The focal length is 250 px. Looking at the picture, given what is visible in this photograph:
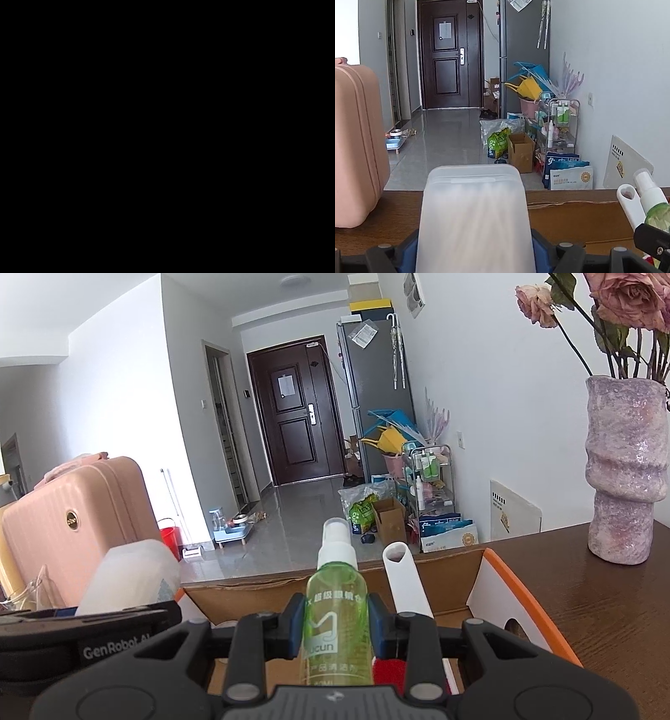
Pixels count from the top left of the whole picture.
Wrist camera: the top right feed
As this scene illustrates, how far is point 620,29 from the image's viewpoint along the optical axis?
1214 mm

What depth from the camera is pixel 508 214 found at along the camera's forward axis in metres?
0.122

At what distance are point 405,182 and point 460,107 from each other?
2798 millimetres

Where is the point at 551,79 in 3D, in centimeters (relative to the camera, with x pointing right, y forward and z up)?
(55.2, 272.1, 64.6)

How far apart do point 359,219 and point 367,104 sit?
0.165 meters

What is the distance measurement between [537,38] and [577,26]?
908mm

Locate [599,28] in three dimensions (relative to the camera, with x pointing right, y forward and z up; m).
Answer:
(0.654, 1.467, 0.729)

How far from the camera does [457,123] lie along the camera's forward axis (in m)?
3.692

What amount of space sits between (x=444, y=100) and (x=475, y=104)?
23.61 inches

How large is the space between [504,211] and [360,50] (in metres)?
2.677

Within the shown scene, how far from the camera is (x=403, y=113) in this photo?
12.074 feet

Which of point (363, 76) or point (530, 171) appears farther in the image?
point (530, 171)

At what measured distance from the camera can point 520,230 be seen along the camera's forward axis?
0.116 metres

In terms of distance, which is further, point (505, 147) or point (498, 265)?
point (505, 147)

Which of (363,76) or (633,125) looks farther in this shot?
(633,125)

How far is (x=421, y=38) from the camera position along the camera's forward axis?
4.185 meters

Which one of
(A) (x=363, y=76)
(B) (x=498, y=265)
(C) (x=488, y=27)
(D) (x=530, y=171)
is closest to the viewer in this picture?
(B) (x=498, y=265)

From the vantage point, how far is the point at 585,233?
30.5 cm

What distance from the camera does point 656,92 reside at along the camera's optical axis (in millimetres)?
954

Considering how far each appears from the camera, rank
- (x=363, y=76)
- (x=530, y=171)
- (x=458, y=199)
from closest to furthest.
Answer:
1. (x=458, y=199)
2. (x=363, y=76)
3. (x=530, y=171)

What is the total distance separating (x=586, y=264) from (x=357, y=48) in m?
2.703

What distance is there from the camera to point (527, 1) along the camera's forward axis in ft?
8.407

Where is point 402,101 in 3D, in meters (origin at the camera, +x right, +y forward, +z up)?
(-1.530, 3.624, 0.571)
